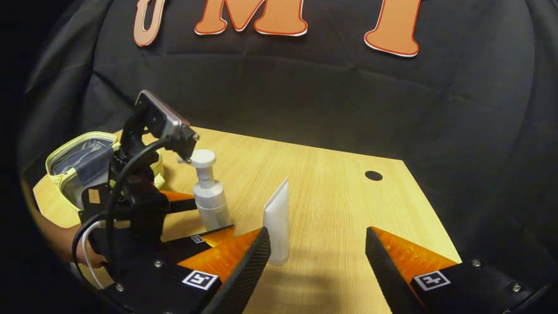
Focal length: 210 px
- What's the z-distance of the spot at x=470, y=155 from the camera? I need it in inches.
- 18.6 inches
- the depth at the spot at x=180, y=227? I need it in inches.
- 12.5 inches
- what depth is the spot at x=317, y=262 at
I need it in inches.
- 10.9 inches
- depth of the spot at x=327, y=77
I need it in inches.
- 19.3 inches
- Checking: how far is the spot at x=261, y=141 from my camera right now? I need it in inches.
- 26.0 inches
